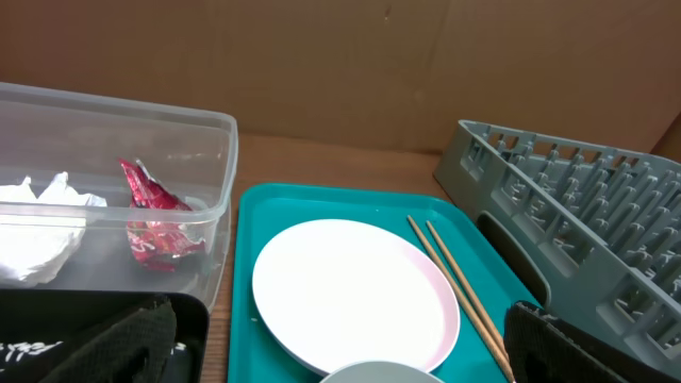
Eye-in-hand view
(1) The gripper must shift which way to line up with the teal tray at <278, 205>, left or right?
(1) left
(2) right
Solution: (1) left
(2) In order to align with the red sauce packet at <164, 240>, should the arm translate left or right?
(1) left
(2) right
Solution: (1) left
(3) How far does the hand have to reach forward to get level with the red sauce packet at <164, 240>?
(1) 116 mm
(2) 55 mm
(3) 245 mm
(4) 519 mm
Solution: (1) 116 mm
(4) Would the teal tray at <278, 205> remain out ahead of the end effector after it moves 100 mm forward?
(1) Yes
(2) No
Solution: (1) Yes
